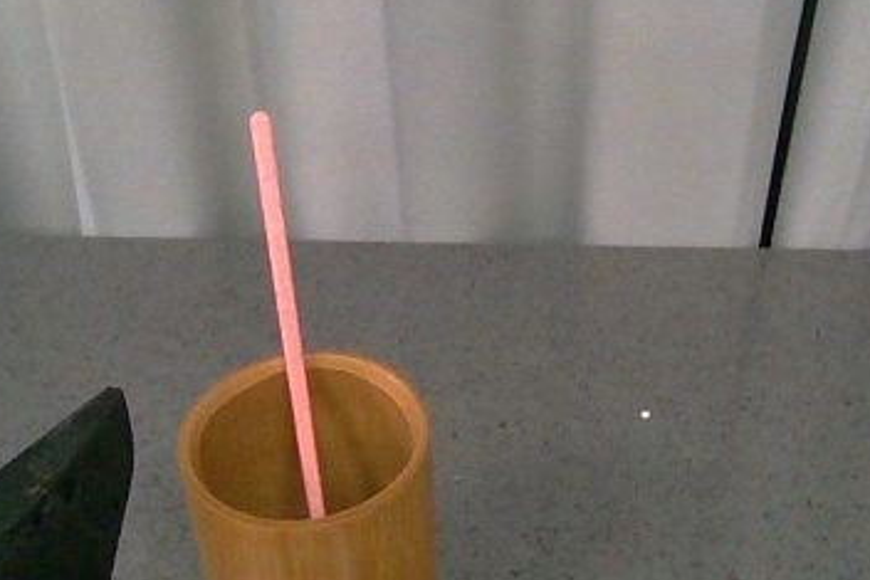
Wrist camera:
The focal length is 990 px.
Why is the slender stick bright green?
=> It is not green; it is pink.
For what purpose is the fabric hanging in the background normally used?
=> It resembles a curtain, which is normally used to cover a window or screen off an area.
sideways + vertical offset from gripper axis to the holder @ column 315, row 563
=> Translate 44 millimetres left and 171 millimetres down.
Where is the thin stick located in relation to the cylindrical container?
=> The thin stick is standing in the cylindrical container, with its upper part extending above the rim.
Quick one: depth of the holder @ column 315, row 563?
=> I'd say 291 millimetres.
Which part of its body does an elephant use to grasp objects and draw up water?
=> Its trunk.
